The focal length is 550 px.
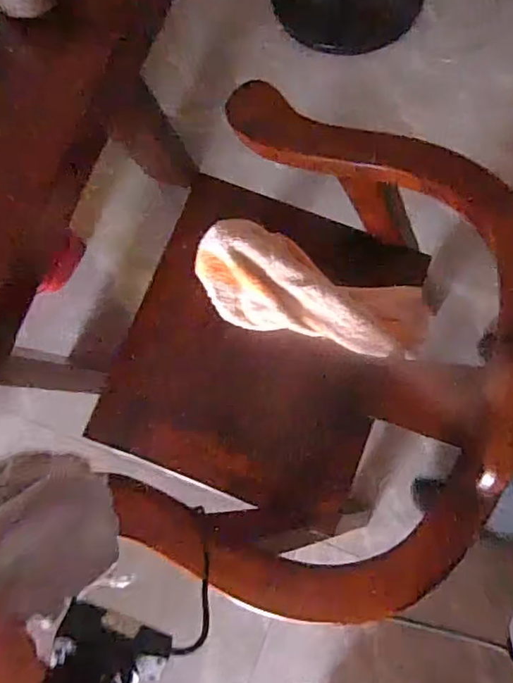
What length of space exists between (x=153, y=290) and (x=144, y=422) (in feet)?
0.724

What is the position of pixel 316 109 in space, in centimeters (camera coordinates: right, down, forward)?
(17.7, -67.4, 153.6)

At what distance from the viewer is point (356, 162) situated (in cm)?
64.7

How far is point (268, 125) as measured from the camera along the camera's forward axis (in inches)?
26.85

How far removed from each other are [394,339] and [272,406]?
264 mm

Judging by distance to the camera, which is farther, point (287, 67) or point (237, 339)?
point (287, 67)

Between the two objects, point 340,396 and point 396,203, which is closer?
point 396,203

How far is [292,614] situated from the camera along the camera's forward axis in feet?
1.846

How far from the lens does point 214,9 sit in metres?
1.620

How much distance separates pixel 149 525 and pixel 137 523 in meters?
0.014

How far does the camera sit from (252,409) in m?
0.994

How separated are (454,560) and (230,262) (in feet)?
1.707

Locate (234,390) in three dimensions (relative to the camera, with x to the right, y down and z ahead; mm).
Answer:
(-35, 84, 998)

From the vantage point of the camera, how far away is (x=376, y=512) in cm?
122.3

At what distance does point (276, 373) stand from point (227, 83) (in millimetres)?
1023

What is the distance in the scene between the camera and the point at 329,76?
1502mm

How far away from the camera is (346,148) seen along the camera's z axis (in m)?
0.656

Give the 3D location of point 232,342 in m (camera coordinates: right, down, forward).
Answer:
(-0.040, -0.001, 1.014)

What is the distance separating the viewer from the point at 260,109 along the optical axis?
27.23 inches

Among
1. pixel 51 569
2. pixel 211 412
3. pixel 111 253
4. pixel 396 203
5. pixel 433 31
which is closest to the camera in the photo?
pixel 51 569

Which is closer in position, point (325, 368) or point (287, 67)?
point (325, 368)

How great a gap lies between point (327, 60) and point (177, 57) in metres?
0.436

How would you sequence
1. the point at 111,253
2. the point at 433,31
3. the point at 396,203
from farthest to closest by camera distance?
the point at 433,31 → the point at 111,253 → the point at 396,203
